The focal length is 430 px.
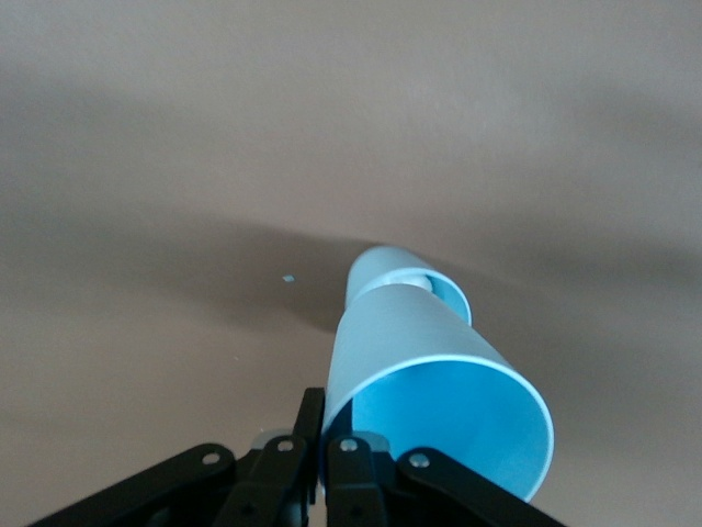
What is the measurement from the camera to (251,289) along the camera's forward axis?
31.1cm

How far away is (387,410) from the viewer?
195 mm

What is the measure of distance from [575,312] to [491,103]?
179mm

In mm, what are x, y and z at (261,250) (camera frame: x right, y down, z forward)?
(-66, -12, 302)

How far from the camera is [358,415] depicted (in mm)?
185

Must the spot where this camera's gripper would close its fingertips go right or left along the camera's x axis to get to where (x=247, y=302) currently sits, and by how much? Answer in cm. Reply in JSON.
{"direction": "left", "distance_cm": 6.9}

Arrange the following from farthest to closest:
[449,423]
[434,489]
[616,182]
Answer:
[616,182]
[449,423]
[434,489]

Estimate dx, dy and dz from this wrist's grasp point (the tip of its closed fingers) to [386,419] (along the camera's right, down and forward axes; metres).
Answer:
(0.025, 0.005, 0.025)

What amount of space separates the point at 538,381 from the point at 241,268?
26.2cm

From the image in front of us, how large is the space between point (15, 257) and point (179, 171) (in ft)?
0.422

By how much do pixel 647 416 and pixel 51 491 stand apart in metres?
0.524

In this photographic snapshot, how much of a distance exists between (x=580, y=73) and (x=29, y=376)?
0.451 metres

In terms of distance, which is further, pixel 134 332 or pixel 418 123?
pixel 134 332

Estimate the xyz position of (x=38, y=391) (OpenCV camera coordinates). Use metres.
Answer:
(-0.240, 0.094, 0.321)

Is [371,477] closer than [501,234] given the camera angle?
Yes

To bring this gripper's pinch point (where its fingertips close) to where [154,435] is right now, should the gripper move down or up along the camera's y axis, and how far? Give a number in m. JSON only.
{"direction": "down", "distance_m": 0.073}

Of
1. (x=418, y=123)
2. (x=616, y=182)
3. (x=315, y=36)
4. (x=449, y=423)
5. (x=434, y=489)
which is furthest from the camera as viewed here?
(x=616, y=182)

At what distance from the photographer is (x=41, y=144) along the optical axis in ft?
0.876

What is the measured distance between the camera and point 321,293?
1.039ft

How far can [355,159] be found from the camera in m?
0.288

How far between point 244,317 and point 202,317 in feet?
0.100

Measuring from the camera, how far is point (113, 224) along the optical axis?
0.941 ft

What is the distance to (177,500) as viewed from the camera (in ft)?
0.323

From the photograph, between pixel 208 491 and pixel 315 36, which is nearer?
pixel 208 491

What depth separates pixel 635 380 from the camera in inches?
14.58

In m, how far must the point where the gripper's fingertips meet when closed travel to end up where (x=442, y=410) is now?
0.053

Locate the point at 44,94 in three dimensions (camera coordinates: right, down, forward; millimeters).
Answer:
(-190, -106, 259)
